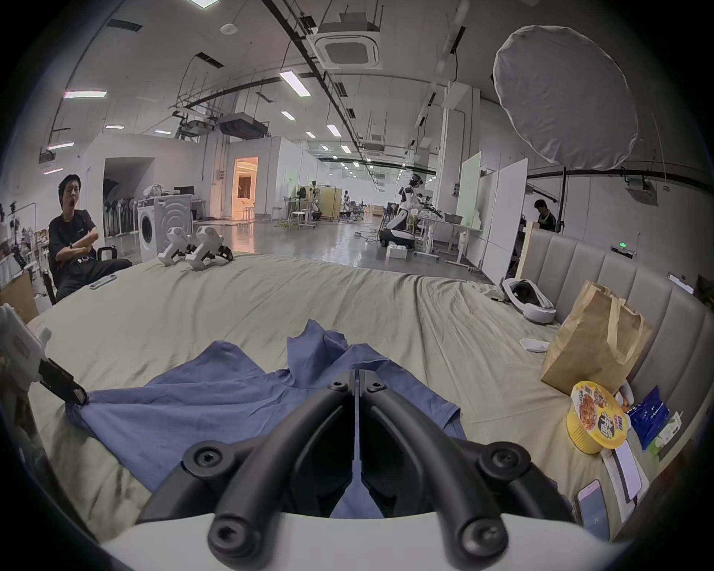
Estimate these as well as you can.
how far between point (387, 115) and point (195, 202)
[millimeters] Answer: Roughly 6835 mm.
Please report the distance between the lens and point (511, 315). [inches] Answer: Roughly 25.2 in.
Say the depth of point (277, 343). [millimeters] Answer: Roughly 402 mm.
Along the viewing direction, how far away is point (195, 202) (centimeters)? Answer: Roughly 516.9 cm.
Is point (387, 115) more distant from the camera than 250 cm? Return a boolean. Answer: True
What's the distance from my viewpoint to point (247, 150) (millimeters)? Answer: Roughly 5621 mm.
